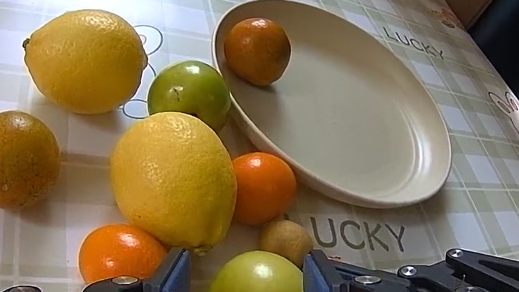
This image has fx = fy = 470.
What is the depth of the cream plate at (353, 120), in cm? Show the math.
Physical size ≈ 18.8 cm
Edges: (220, 20), (441, 186)
Size in pixels = √((441 - 220)² + (186 - 20)²) = 276 px
Depth = focal length · physical size / size in pixels = 470 · 18.8 / 276 = 32.0 cm
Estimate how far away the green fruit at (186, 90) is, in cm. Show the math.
Physical size ≈ 4.2 cm
Edges: (152, 82), (230, 101)
Size in pixels = √((230 - 152)² + (101 - 82)²) = 80 px
Depth = focal length · physical size / size in pixels = 470 · 4.2 / 80 = 24.7 cm
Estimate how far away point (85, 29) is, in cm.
20.9
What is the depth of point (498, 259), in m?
0.177
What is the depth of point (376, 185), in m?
0.298
